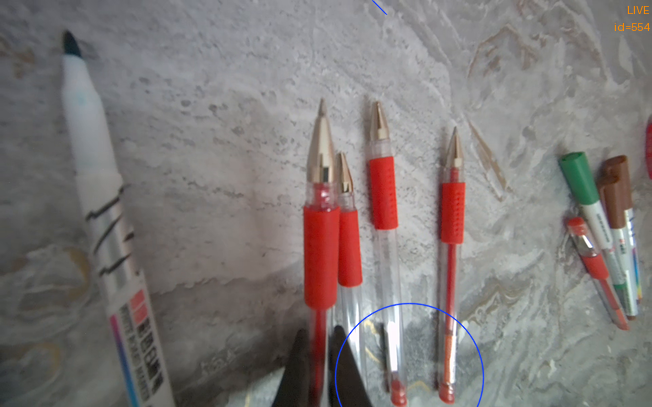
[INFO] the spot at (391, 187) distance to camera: 0.099 m
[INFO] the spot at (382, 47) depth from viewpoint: 0.102 m
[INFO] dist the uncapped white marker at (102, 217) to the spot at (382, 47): 0.119 m
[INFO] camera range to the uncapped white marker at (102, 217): 0.063 m
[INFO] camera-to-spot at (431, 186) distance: 0.119 m
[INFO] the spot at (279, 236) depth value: 0.091 m
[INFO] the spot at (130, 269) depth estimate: 0.067 m
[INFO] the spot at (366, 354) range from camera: 0.111 m
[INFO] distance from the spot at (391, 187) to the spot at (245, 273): 0.069 m
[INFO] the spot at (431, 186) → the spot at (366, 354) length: 0.085 m
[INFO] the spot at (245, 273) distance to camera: 0.087 m
